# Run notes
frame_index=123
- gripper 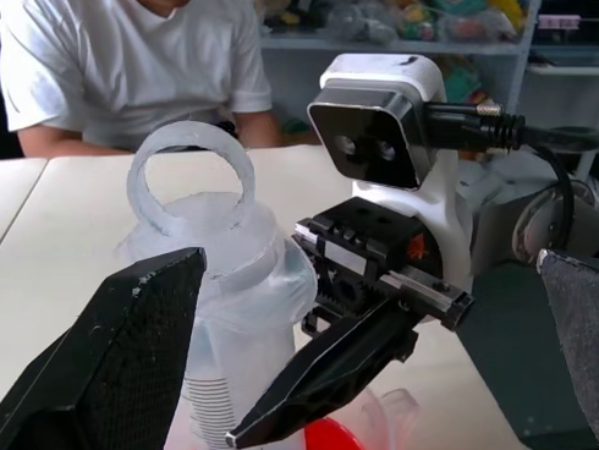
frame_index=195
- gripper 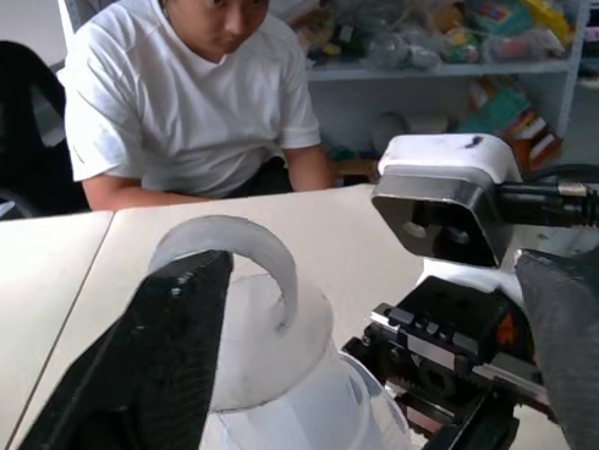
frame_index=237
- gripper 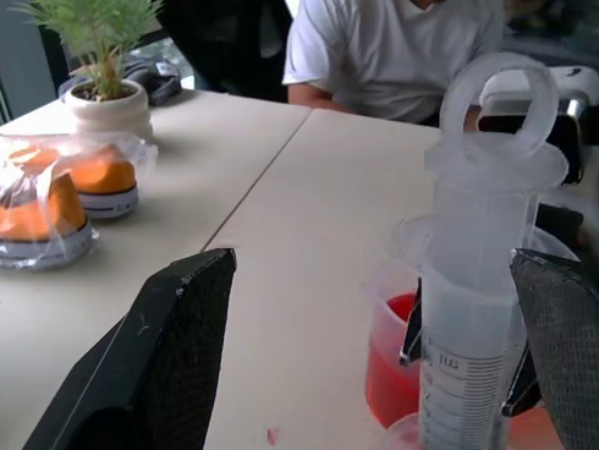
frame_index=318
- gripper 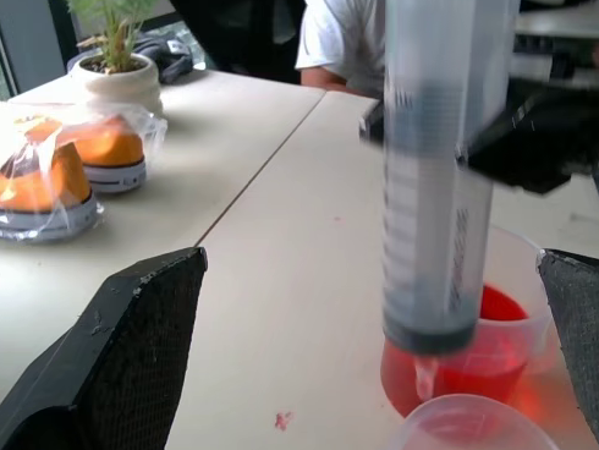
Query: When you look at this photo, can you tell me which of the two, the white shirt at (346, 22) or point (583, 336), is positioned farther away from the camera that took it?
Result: the white shirt at (346, 22)
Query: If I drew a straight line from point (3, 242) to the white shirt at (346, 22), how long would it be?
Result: 29.8 inches
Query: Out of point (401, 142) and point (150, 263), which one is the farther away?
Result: point (401, 142)
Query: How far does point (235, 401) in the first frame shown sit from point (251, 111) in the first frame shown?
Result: 36.7 inches
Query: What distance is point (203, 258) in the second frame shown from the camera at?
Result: 3.6 inches
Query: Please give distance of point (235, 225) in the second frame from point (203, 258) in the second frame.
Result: 0.7 inches
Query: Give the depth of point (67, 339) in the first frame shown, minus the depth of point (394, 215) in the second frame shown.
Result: -4.2 inches
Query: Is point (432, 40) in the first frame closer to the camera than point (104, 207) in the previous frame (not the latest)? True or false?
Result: false
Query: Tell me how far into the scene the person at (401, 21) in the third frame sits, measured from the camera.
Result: 38.2 inches
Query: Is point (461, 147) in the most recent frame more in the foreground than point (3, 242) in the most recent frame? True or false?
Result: true
